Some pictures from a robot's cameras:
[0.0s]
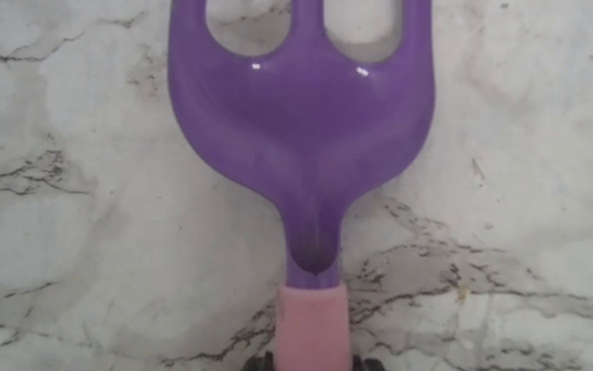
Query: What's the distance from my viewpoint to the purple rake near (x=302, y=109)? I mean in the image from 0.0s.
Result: ~10.3 cm
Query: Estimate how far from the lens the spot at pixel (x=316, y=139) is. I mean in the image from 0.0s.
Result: ~10.1 cm
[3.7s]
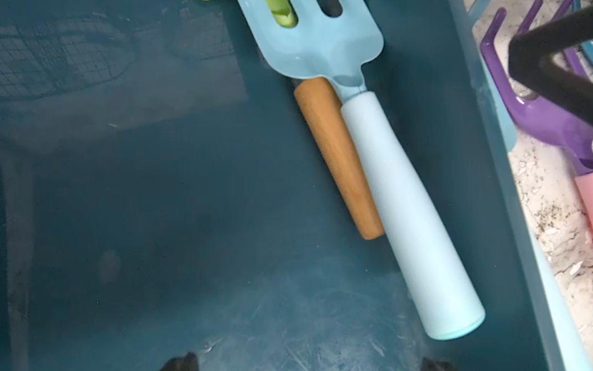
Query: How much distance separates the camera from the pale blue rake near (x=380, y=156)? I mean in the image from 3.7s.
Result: ~16.5 cm
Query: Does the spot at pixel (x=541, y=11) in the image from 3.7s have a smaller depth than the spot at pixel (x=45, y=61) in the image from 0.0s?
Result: no
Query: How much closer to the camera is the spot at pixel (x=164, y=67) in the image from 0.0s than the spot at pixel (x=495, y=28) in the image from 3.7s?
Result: 11.2 cm
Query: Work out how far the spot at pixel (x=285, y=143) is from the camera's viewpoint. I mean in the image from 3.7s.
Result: ~19.5 cm
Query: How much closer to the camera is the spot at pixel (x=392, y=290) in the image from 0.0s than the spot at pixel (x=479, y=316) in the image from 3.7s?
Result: 4.6 cm
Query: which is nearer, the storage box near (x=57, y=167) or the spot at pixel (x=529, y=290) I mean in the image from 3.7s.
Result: the spot at pixel (x=529, y=290)
